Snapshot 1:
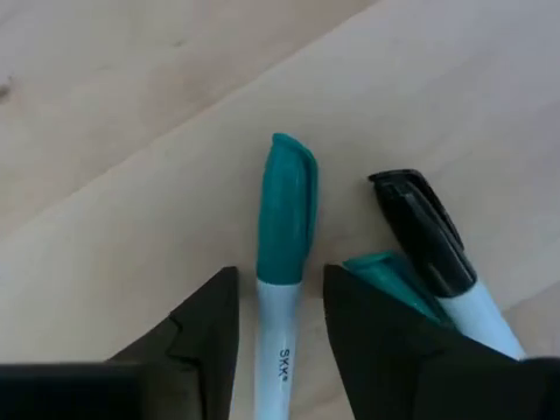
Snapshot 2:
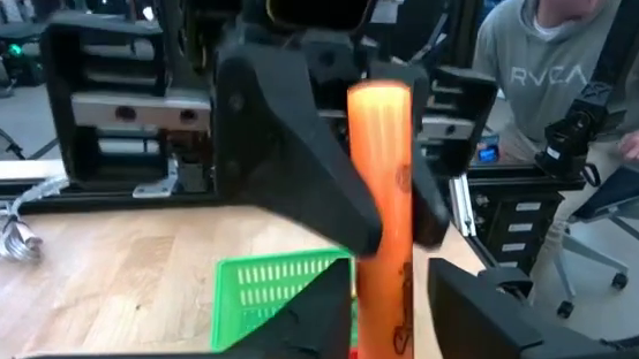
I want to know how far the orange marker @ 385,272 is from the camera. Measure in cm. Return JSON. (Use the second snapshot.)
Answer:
{"value_cm": 10}
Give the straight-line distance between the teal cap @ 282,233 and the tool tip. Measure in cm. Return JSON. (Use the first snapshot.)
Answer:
{"value_cm": 2}
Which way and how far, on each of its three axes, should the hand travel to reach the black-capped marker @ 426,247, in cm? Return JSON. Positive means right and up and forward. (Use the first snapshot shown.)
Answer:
{"right_cm": 4, "up_cm": 1, "forward_cm": -1}
